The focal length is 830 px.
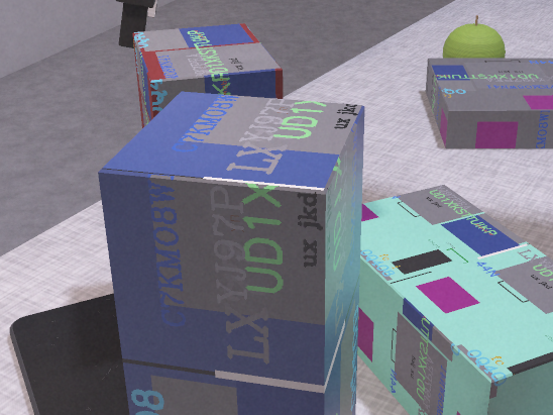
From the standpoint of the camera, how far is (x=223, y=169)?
23.6 cm

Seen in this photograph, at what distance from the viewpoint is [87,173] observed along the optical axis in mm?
2859

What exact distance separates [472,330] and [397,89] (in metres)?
0.515

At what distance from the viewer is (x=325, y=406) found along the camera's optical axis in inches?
10.19

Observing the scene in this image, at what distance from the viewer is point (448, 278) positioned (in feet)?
1.394

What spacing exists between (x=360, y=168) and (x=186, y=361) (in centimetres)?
8.7

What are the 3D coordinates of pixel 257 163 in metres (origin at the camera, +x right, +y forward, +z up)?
(-0.005, 0.239, 0.013)

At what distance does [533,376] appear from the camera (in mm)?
364

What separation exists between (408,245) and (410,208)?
0.144ft

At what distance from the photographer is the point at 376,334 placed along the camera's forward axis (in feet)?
1.467

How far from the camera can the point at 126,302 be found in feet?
0.842

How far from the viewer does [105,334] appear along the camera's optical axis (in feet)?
1.597

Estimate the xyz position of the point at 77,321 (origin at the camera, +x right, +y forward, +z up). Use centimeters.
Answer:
(-11.8, 49.9, -6.8)

